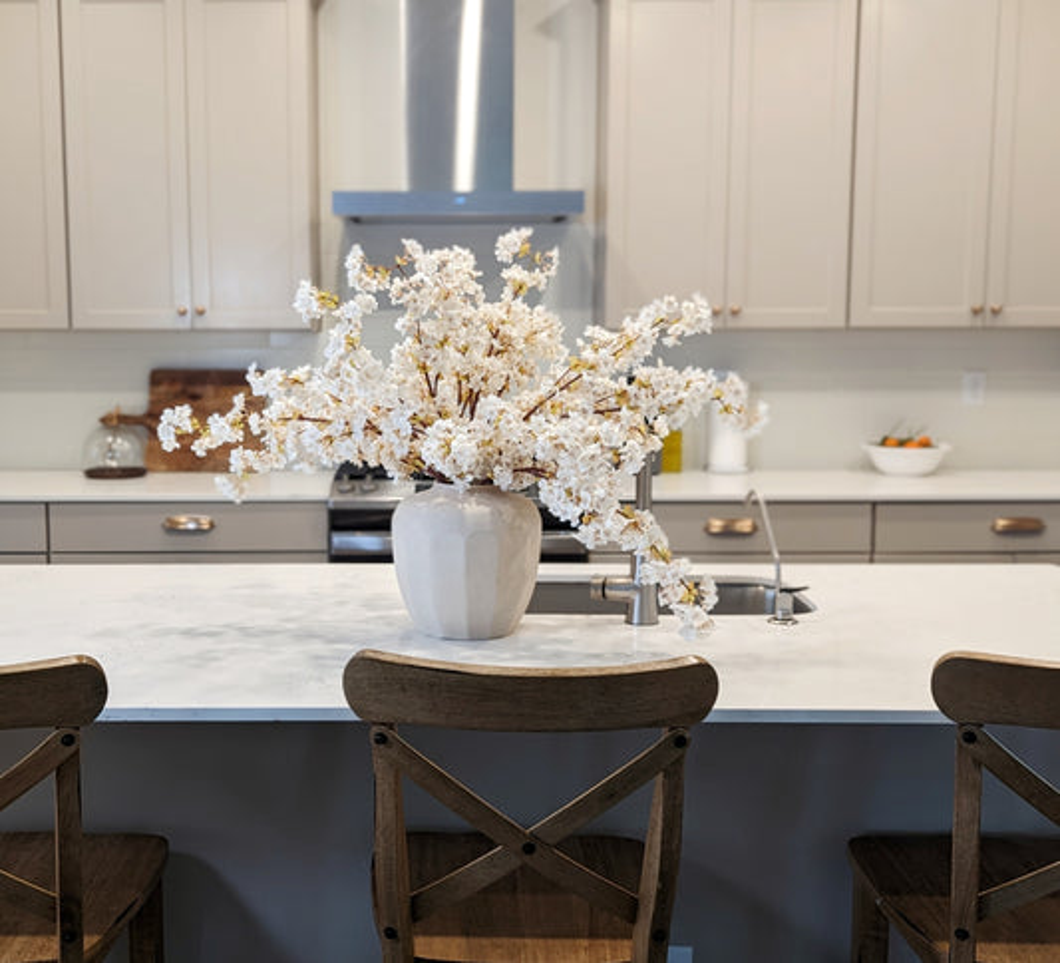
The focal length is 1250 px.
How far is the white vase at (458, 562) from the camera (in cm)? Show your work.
Opposite edges: (472, 486), (472, 641)
True size ≈ 24.1 cm
Size in pixels = 641 - 486 = 155 px
Depth = focal length · true size / size in pixels = 1250 · 24.1 / 155 = 194.4 cm
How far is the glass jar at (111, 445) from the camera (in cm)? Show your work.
Opposite edges: (116, 409), (116, 480)
True size ≈ 23.6 cm
Size in pixels = 480 - 409 = 71 px
Depth = focal length · true size / size in pixels = 1250 · 23.6 / 71 = 415.5 cm
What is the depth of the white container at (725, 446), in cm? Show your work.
Opposite edges: (718, 413), (716, 473)
True size ≈ 21.0 cm
Size in pixels = √((718 - 716)² + (473 - 413)²) = 60 px
Depth = focal length · true size / size in pixels = 1250 · 21.0 / 60 = 437.5 cm
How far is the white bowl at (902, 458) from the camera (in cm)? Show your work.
Opposite edges: (864, 451), (950, 450)
True size ≈ 28.7 cm
Size in pixels = √((950 - 864)² + (451 - 450)²) = 86 px
Depth = focal length · true size / size in pixels = 1250 · 28.7 / 86 = 417.2 cm
